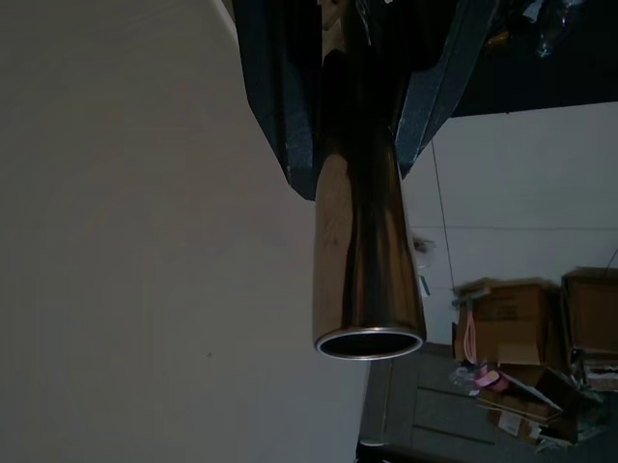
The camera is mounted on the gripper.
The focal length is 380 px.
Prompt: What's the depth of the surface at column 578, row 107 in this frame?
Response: 89.8 cm or so.

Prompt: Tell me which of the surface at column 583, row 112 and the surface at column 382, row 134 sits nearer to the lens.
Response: The surface at column 382, row 134 is the nearer one.

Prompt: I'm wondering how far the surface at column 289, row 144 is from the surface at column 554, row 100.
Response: They're about 104.3 cm apart.

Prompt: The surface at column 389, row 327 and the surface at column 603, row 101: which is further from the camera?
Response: My answer is the surface at column 603, row 101.

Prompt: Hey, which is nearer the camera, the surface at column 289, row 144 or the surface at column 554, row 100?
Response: The surface at column 289, row 144 sits closer.

